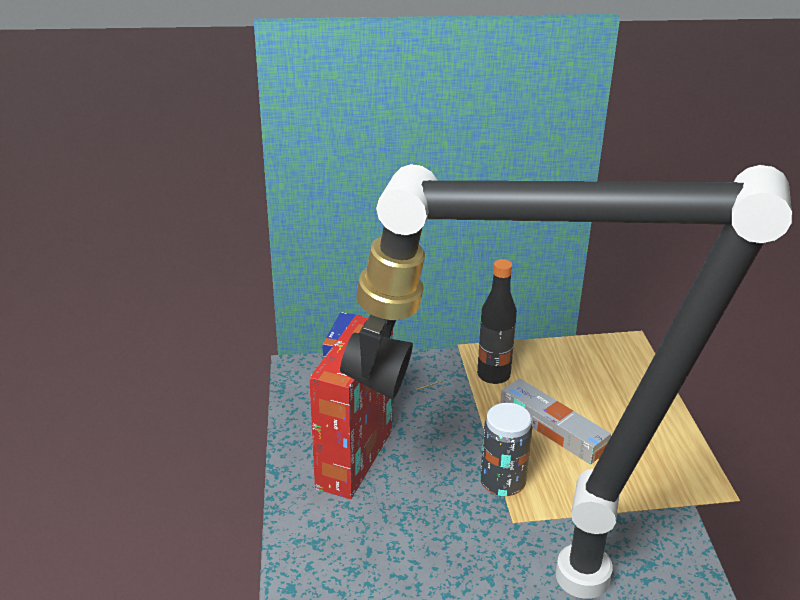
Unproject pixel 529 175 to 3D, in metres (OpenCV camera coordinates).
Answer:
(0.264, -0.254, 2.015)

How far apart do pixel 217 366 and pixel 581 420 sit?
1.792 meters

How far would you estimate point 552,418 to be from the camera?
1.610 m

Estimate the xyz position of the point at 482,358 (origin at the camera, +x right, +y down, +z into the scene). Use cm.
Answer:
(14.4, 10.2, 172.7)

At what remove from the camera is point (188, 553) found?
253.2 centimetres

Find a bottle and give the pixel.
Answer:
(497,328)

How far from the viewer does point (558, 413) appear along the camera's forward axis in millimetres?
1620

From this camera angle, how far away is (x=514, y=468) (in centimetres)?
148.0

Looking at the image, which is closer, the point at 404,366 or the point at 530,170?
the point at 404,366

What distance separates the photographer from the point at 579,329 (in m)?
3.357

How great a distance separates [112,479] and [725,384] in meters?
1.881

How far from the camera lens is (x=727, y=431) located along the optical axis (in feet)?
9.648

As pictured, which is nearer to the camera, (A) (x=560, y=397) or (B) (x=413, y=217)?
(B) (x=413, y=217)

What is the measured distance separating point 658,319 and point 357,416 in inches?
86.03

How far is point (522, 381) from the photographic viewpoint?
5.536ft

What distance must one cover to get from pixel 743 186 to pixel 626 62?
183.11 inches

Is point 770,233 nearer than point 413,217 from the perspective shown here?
Yes

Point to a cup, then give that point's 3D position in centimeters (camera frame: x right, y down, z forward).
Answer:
[381, 365], at (-2.3, 8.2, 123.9)

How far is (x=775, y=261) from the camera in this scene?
3733 millimetres
